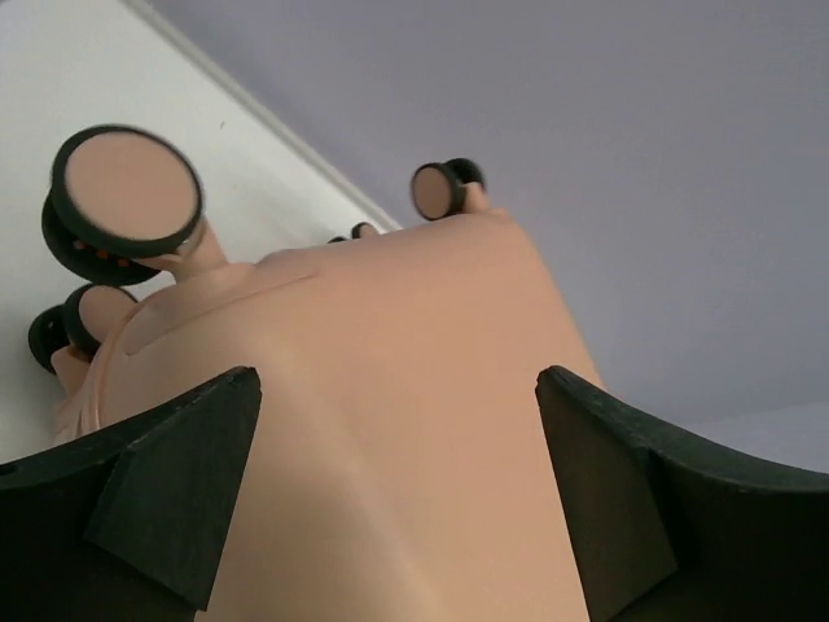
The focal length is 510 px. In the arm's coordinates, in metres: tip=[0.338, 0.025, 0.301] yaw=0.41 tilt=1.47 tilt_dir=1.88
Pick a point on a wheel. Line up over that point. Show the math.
Wheel: at (47, 336)
Spot straight below the gripper: (78, 503)
Error right in the image ≈ -0.051 m
Error up in the image ≈ 0.098 m
Image right, in the arm's axes = (cos(yaw), sin(yaw)) = (cos(0.41), sin(0.41)) = (0.917, 0.399)
Image up, in the arm's axes = (-sin(yaw), cos(yaw)) = (-0.399, 0.917)
Move = error right · image right + error up · image up = -0.051 · (0.917, 0.399) + 0.098 · (-0.399, 0.917) = (-0.086, 0.070) m
Target = tip + move = (0.338, 0.025) + (-0.086, 0.070) = (0.252, 0.095) m
Length of the move = √((-0.086)² + 0.070²) = 0.111 m
Already lined up (within 0.02 m)? 0.111 ≥ 0.02, so no
